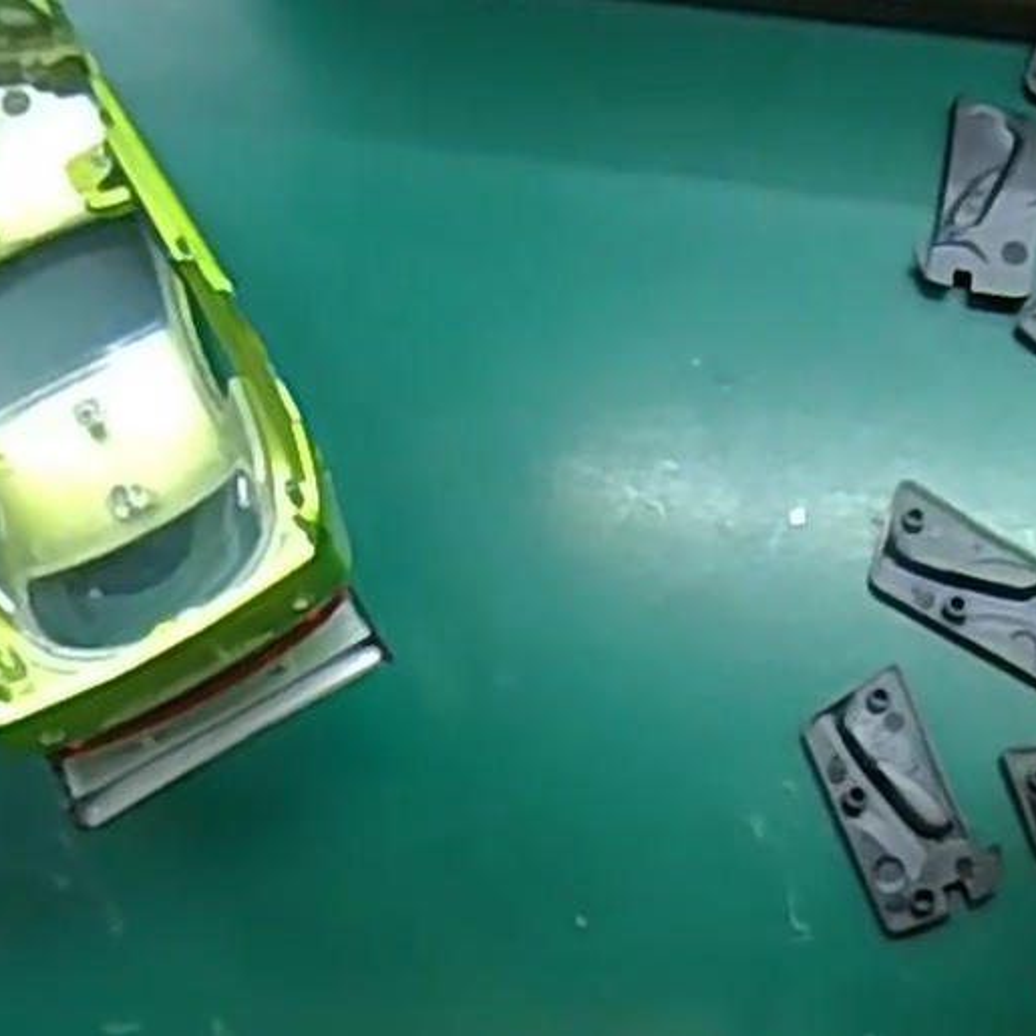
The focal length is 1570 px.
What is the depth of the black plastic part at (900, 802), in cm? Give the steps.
Edges: (842, 695), (948, 917)
Real size: about 3.4 cm
Size in pixels = sqrt((948 - 842)^2 + (917 - 695)^2) = 246 px
Distance = focal length * real size / size in pixels = 1570 * 3.4 / 246 = 21.7 cm
